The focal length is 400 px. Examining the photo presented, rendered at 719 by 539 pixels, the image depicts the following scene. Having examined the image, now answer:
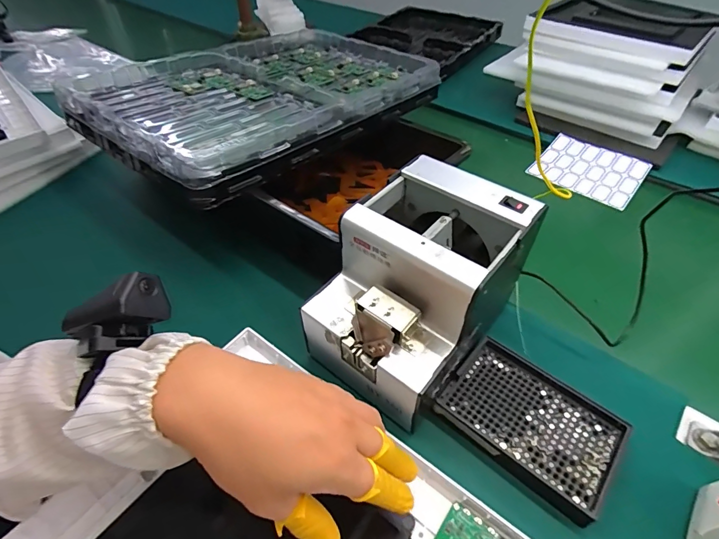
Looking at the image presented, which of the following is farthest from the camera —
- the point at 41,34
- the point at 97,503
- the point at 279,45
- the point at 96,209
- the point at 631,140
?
the point at 41,34

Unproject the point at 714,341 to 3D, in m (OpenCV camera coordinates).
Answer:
(0.642, 0.130, 0.718)

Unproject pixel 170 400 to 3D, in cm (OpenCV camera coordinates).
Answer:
(-9.8, 6.7, 20.5)

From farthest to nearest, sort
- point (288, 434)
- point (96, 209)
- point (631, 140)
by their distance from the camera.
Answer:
point (631, 140) → point (96, 209) → point (288, 434)

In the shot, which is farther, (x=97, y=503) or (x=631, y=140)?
(x=631, y=140)

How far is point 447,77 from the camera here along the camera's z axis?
39.97 inches

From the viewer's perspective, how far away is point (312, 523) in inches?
9.02

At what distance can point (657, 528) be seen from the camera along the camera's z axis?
296 mm

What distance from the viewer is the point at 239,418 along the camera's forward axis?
8.18 inches

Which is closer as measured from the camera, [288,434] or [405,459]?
[288,434]

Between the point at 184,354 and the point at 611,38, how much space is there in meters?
0.770

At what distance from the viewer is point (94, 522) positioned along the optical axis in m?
0.299

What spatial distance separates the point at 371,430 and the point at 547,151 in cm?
63.5

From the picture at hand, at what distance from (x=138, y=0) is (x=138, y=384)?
2.500m

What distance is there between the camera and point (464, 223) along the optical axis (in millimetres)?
363

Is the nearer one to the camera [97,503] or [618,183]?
[97,503]

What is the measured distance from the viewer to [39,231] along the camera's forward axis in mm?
614

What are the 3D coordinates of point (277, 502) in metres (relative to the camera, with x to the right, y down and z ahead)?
(-0.045, 0.129, 0.219)

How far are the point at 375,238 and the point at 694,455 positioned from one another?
328 millimetres

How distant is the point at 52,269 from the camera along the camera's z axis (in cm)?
65.4

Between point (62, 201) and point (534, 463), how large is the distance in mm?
735

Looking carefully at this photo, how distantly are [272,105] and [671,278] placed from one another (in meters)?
0.765

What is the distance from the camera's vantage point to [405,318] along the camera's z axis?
0.306 metres
